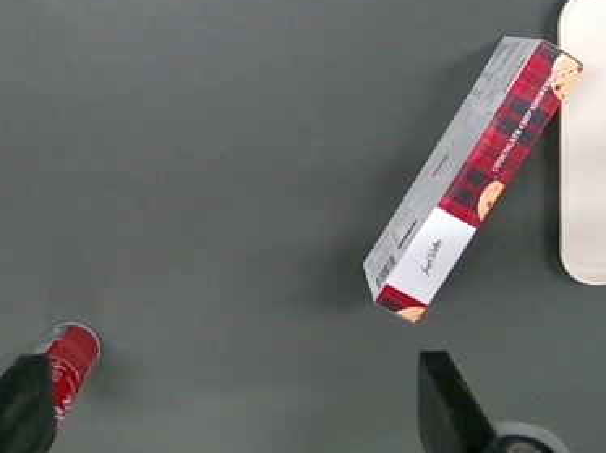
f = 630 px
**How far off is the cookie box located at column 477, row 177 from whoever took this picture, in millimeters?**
470 millimeters

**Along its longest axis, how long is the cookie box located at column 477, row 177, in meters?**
0.234 meters

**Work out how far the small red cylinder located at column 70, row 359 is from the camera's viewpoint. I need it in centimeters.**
54.5 centimeters

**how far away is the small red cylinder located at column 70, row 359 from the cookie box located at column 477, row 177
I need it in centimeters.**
37.5 centimeters

